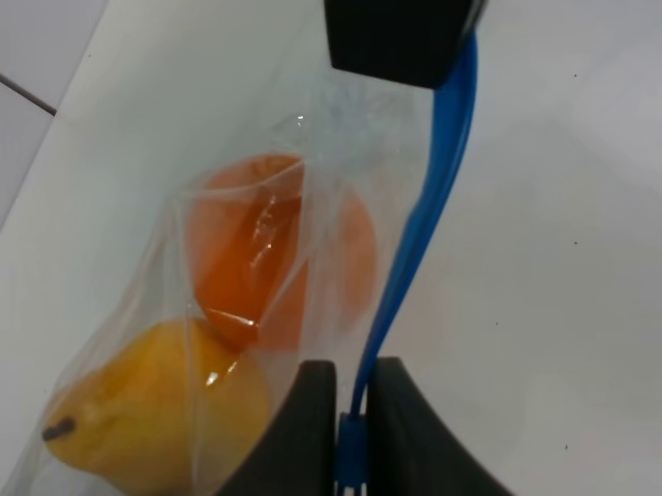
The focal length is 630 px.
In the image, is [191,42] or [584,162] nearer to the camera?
[584,162]

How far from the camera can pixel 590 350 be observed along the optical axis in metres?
0.241

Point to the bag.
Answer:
(259, 309)

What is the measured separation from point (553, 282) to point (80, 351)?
281mm

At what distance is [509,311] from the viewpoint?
0.262 meters

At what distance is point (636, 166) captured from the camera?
0.843 feet

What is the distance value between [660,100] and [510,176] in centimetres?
6.6

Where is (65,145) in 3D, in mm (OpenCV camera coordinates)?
(-201, -76, 484)

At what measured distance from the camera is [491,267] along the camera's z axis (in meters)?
0.273

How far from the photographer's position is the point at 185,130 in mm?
417

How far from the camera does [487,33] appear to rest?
0.319 m

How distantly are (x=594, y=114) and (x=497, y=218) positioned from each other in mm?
60

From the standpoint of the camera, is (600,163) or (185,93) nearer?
(600,163)

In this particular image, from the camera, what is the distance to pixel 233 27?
1.414 feet

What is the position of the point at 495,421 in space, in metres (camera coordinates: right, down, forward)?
(0.065, 0.069, 0.248)

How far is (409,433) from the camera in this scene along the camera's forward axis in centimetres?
8.6

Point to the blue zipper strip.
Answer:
(424, 217)

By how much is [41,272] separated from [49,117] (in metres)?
0.134
